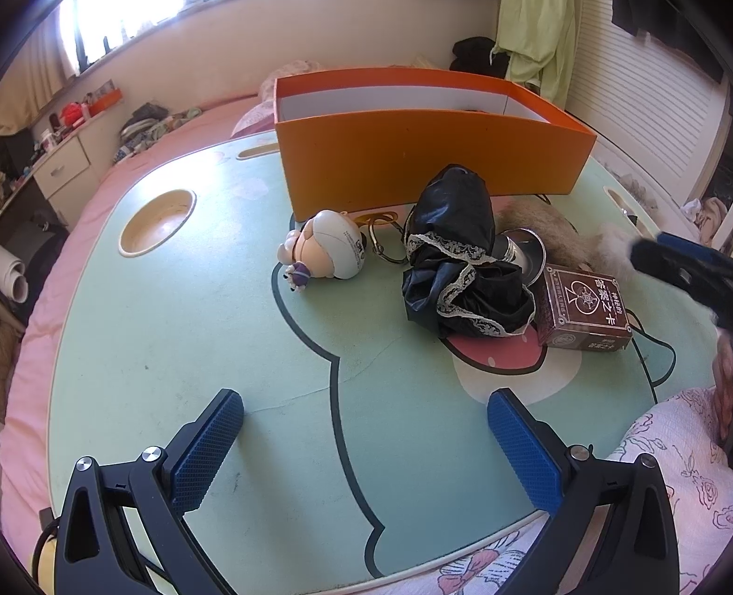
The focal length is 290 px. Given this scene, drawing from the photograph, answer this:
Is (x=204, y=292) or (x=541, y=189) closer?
(x=204, y=292)

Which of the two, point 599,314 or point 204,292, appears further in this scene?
point 204,292

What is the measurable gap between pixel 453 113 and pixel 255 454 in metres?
0.18

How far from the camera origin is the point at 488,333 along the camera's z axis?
0.11 meters

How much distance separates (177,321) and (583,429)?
21.3 cm

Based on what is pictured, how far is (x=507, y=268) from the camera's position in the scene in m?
0.12

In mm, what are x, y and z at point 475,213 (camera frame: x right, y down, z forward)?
(47, -36, 114)

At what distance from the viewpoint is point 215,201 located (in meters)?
0.19

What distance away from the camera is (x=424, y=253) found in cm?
11.7

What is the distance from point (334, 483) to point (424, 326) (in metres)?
0.07

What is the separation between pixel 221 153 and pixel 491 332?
11.13 inches

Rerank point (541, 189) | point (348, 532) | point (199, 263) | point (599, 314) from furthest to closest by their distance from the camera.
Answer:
point (541, 189) > point (199, 263) > point (599, 314) > point (348, 532)

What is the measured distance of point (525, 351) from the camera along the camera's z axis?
0.12 m

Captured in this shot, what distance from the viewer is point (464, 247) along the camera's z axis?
0.363ft

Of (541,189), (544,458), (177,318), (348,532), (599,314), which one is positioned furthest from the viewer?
(541,189)

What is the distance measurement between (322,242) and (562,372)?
0.13m

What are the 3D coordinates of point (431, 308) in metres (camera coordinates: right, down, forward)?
(0.025, 0.004, 0.109)

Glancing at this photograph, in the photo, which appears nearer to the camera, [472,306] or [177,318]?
[472,306]

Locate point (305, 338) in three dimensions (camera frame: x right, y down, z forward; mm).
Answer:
(-27, 18, 126)

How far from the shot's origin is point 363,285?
0.14 metres

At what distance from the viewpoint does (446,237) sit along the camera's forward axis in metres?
0.11

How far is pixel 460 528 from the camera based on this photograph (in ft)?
0.26

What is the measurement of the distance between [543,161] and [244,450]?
0.25m
